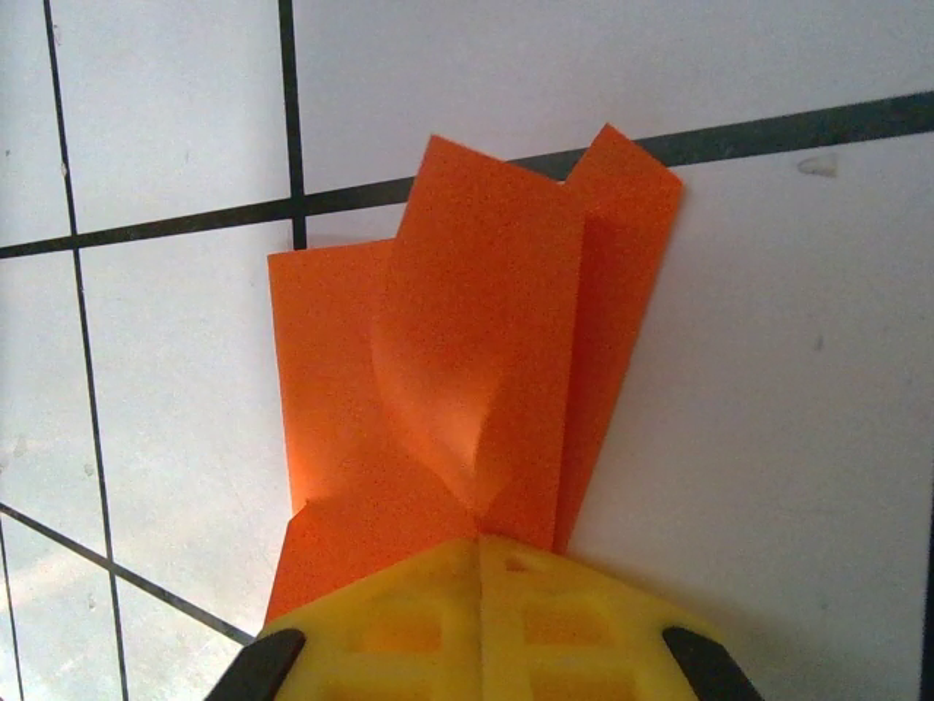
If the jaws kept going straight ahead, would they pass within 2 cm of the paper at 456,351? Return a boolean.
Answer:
false
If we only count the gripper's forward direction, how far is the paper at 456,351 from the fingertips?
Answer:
0.6 cm
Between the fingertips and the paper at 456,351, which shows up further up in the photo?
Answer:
the paper at 456,351
